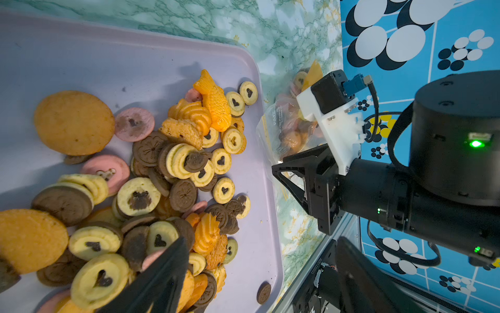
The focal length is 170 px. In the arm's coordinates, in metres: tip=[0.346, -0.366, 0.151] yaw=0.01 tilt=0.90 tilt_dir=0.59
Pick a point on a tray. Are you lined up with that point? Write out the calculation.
Tray: pixel (134, 67)
Where the gripper would land if lowered vertically: (180, 202)
Offset right in the image ~ -0.029 m
Offset up in the image ~ 0.117 m
Image right, in the arm's axes = (cos(yaw), sin(yaw)) = (cos(0.01), sin(0.01)) = (1.000, 0.010)
Image up, in the arm's axes = (-sin(yaw), cos(yaw)) = (-0.010, 1.000)
Move = offset right * image right + offset up * image up = -0.029 * (1.000, 0.010) + 0.117 * (-0.010, 1.000) = (-0.030, 0.117) m
Goal = tip + move = (0.346, -0.366) + (-0.030, 0.117) = (0.316, -0.249) m
Length of the move = sqrt((-0.030)**2 + 0.117**2) = 0.121 m
Lined up (within 0.02 m)? 0.121 >= 0.02, so no
